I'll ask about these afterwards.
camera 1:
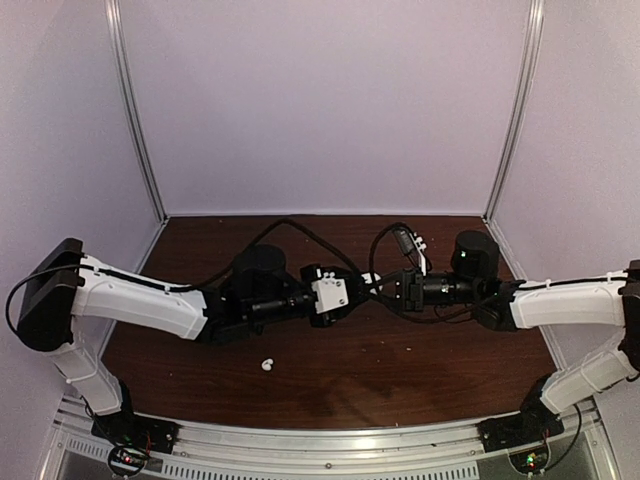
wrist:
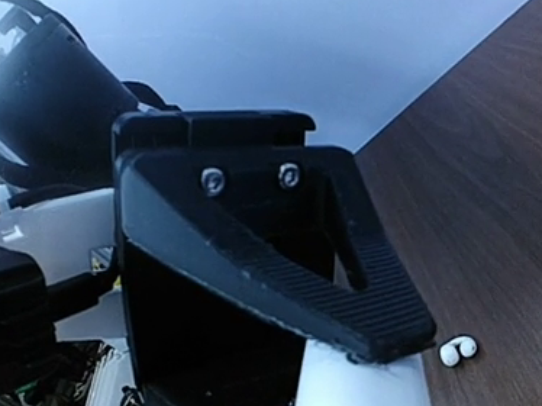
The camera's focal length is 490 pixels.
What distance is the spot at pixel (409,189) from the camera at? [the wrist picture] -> 54.6 cm
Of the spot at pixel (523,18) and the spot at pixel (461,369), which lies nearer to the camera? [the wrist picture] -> the spot at pixel (461,369)
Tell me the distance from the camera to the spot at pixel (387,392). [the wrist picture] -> 7.5 cm
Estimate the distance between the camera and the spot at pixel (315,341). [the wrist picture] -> 9.1 cm
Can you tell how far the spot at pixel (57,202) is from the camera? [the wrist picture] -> 14.0 cm
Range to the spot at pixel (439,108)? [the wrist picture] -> 61.2 cm
